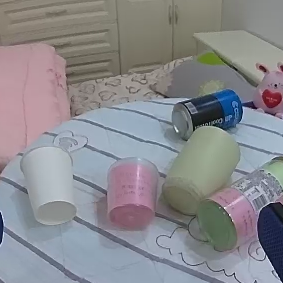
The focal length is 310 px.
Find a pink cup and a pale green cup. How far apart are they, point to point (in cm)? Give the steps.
Pink cup: at (131, 200), depth ≈ 33.7 cm
Pale green cup: at (200, 172), depth ≈ 35.9 cm
Gap across the image ≈ 8.6 cm
Depth gap = 35.9 - 33.7 = 2.2 cm
Total distance = √(gap across the image² + depth gap²) = √(8.6² + 2.2²) = 8.9 cm
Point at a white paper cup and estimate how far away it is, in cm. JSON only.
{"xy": [47, 185], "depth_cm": 35.4}
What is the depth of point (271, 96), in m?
0.778
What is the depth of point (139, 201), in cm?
33.6
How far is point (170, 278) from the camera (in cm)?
29.4
